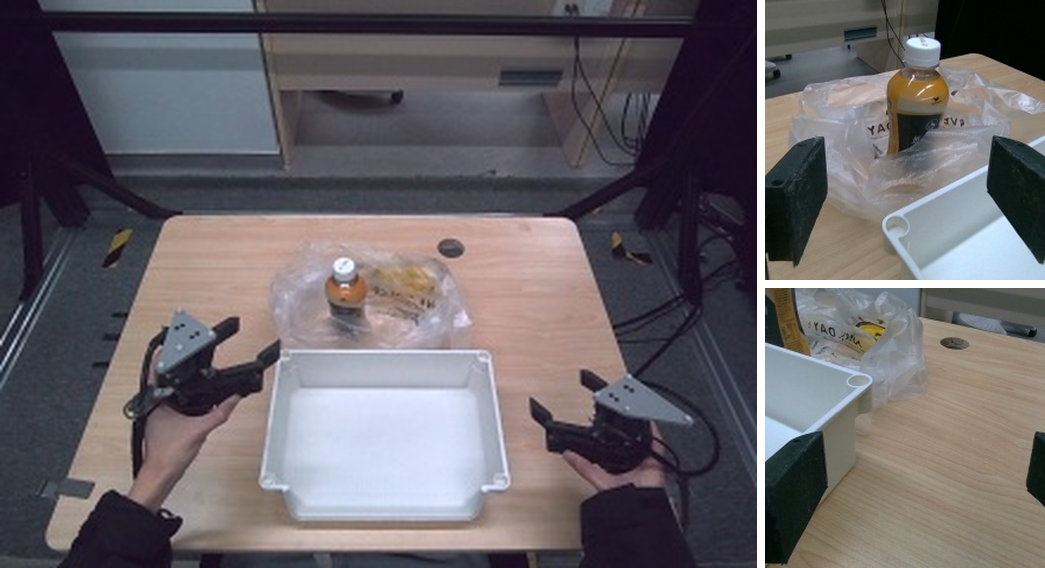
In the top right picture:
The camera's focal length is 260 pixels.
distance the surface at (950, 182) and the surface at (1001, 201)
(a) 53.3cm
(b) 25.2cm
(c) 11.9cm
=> c
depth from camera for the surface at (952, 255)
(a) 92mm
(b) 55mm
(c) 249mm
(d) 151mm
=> c
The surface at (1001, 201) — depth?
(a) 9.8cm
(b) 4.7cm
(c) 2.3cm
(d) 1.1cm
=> a
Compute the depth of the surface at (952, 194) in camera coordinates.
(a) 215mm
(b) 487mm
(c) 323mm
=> a
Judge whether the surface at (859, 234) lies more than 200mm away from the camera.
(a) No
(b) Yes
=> b
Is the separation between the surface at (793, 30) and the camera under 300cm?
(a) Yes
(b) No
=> a
